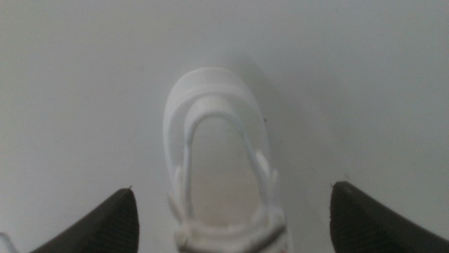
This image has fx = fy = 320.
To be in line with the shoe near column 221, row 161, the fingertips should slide 6 mm to the left.
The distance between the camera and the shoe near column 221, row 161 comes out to 156 mm.
